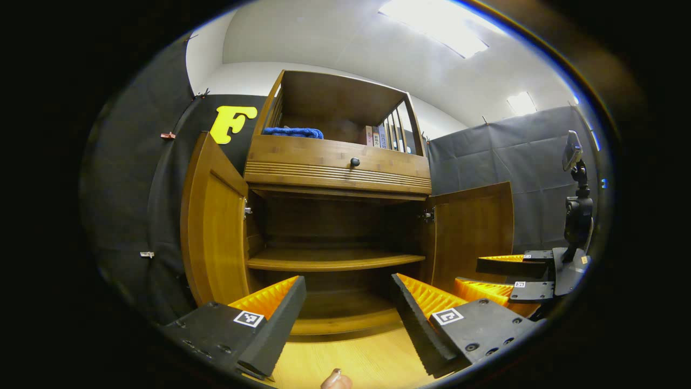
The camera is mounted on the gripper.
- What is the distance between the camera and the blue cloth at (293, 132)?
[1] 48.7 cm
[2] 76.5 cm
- 1
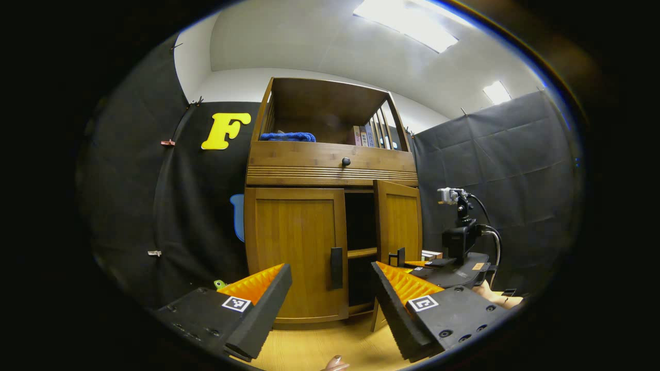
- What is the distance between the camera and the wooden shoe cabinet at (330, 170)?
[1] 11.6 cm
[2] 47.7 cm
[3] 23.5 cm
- 2
